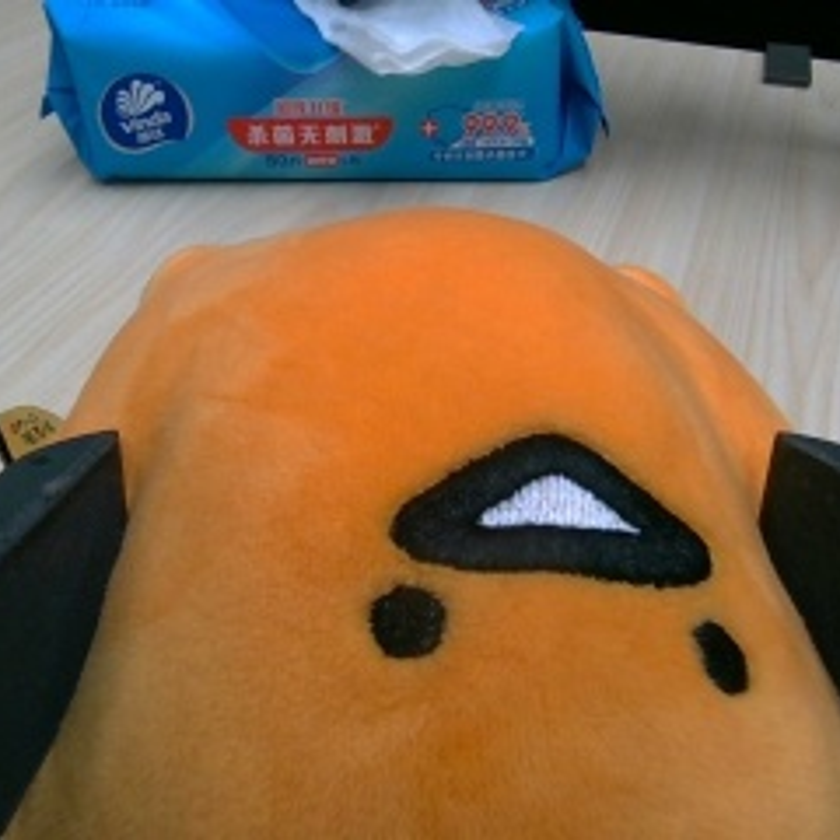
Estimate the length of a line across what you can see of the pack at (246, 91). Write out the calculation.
Actual size ≈ 20.8 cm
Opposite edges: (47, 91), (600, 91)
Size in the image = 600 - 47 = 553 px
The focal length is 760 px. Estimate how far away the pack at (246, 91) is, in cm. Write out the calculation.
Depth = focal length * actual size / size in the image = 760 * 20.8 / 553 = 28.6 cm
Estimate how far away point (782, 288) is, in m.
0.251
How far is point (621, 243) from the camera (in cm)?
27.1
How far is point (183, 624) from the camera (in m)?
0.076
